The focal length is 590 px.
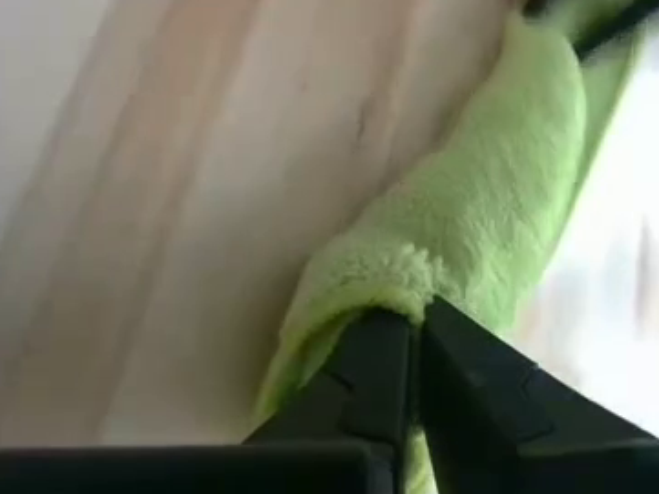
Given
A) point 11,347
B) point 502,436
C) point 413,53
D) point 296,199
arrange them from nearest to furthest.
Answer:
point 502,436, point 11,347, point 296,199, point 413,53

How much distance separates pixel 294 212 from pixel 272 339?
2.7 cm

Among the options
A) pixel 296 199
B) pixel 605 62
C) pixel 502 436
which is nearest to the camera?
pixel 502 436

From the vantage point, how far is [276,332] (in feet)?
0.402

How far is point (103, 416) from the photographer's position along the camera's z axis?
9.8 centimetres

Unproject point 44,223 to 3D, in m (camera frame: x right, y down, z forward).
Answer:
(-0.043, -0.004, 0.093)

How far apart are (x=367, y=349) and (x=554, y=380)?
0.96 inches

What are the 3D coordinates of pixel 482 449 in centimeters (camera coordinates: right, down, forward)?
(1.7, 2.3, 6.7)

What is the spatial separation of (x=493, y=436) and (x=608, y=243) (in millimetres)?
210

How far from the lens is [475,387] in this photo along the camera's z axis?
0.070m

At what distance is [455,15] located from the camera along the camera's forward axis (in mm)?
173

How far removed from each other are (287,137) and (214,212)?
0.025m

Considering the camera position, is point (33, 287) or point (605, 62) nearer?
point (33, 287)

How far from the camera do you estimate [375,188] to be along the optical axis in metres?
0.144

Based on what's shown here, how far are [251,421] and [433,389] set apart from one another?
0.043 metres

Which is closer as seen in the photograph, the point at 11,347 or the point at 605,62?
the point at 11,347

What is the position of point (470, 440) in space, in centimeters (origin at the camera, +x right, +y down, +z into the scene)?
(1.7, 2.3, 7.2)

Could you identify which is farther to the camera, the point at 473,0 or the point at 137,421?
the point at 473,0

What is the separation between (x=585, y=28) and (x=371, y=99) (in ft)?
0.369

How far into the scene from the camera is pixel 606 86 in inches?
8.86

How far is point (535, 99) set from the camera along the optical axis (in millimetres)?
175

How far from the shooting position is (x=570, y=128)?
17.8 centimetres

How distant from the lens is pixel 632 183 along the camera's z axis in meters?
0.270
